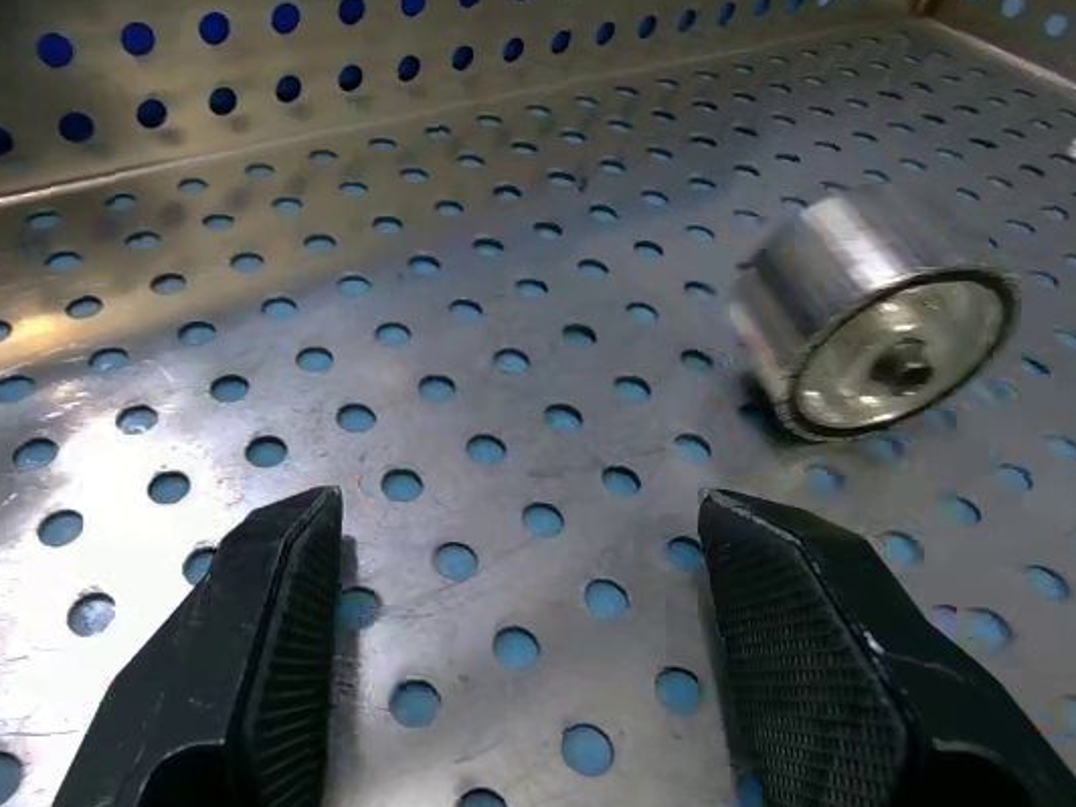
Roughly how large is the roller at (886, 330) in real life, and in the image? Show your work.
Real size ≈ 4.0 cm
Endpoints: (822, 201), (925, 407)
Size in pixels = √((925 - 822)² + (407 - 201)²) = 230 px
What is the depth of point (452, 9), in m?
0.189
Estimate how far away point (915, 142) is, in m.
0.222
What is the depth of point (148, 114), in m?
0.172
